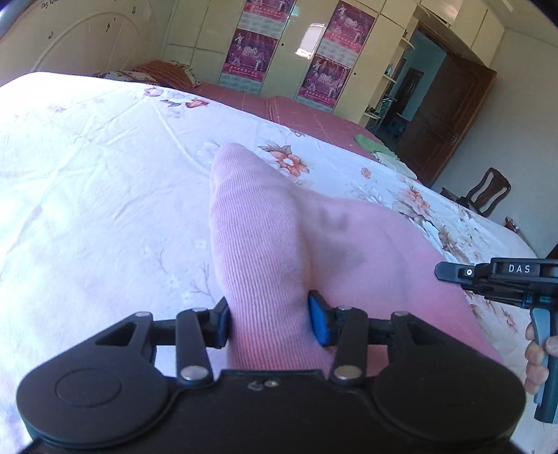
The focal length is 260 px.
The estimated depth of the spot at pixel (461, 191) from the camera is 243 centimetres.
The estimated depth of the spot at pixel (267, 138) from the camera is 40 centimetres.
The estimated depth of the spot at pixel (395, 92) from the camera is 446 centimetres.
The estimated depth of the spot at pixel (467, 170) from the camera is 237 centimetres.
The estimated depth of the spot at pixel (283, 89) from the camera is 219 centimetres.
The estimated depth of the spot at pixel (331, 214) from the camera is 24 centimetres.
